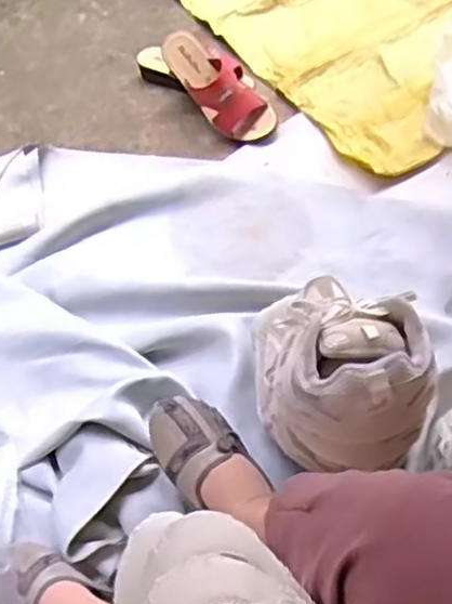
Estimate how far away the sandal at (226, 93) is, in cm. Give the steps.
Edge pixels: (178, 30), (260, 140)
Real size ≈ 22.8 cm
Size in the image = √((260 - 178)² + (140 - 30)²) = 137 px
Focal length ≈ 730 px
Depth = focal length · real size / size in the image = 730 · 22.8 / 137 = 121.5 cm
